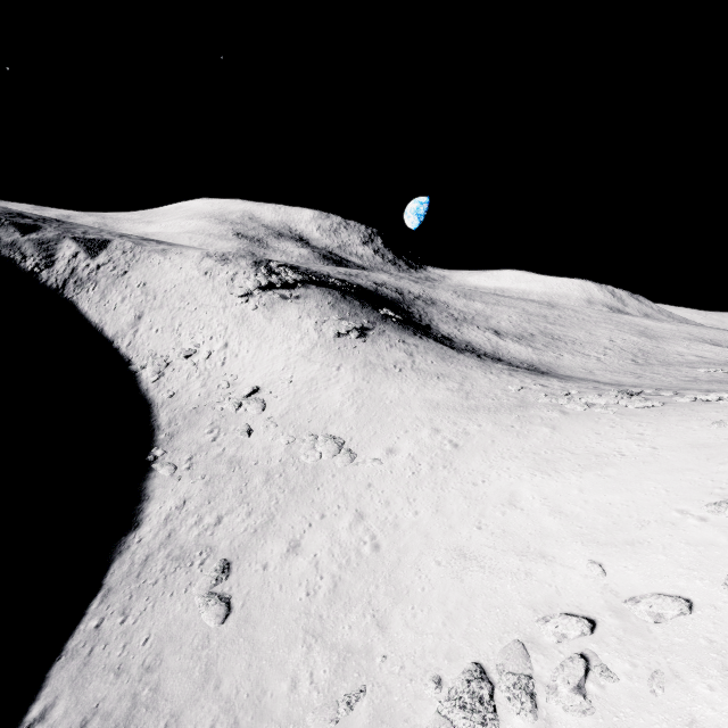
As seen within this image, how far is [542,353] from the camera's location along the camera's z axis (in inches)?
2047

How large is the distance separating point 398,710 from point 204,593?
9.00m

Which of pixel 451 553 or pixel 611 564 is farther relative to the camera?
pixel 451 553

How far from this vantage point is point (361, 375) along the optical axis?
3297 centimetres

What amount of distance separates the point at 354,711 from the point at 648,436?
53.1ft

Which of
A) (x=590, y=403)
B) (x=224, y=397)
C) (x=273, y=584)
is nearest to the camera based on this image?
(x=273, y=584)

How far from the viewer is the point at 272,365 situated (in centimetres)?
3472

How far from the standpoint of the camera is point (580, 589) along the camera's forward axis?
419 inches

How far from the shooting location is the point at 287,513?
18781 millimetres

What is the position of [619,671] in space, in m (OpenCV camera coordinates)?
(5.80, 6.99, 8.27)

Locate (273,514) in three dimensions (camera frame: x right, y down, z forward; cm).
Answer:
(-468, 780, 1884)

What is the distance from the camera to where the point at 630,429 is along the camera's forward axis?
58.2 feet

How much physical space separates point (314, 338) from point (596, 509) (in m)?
29.7

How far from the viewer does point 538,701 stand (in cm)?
831

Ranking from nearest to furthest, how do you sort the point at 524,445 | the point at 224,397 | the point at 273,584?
the point at 273,584
the point at 524,445
the point at 224,397

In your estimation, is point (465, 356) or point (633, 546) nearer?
point (633, 546)

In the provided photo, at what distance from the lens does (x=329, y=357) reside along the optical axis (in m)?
35.8

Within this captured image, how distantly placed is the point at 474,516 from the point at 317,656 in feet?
25.3

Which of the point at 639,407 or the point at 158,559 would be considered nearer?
the point at 158,559

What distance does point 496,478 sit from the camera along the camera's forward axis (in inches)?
675

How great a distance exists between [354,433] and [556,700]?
17.9 meters

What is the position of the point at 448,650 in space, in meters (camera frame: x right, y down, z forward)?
(2.37, 8.01, 10.19)

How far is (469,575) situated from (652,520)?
6.23 meters
